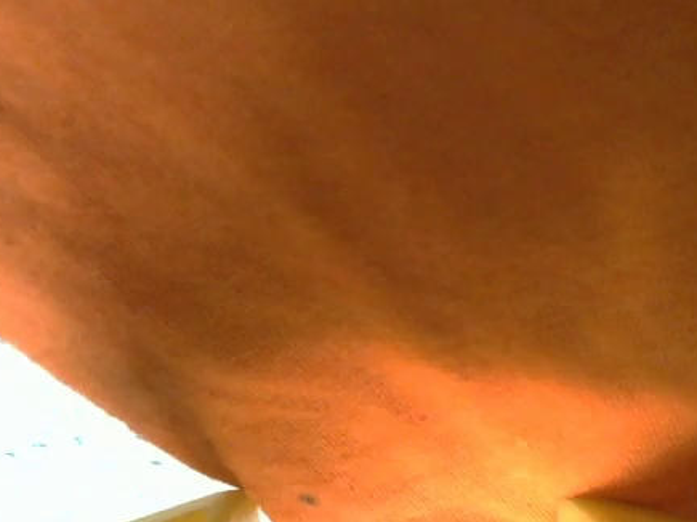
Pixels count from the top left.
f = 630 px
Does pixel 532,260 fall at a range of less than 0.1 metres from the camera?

Yep.

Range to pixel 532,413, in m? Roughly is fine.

0.07 metres.

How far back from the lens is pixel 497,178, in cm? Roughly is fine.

Roughly 6 centimetres.

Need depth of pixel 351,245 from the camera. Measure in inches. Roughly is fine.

Its depth is about 3 inches.

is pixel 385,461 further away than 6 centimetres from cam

Yep.

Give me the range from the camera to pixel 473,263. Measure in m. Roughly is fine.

The camera is 0.07 metres from pixel 473,263.

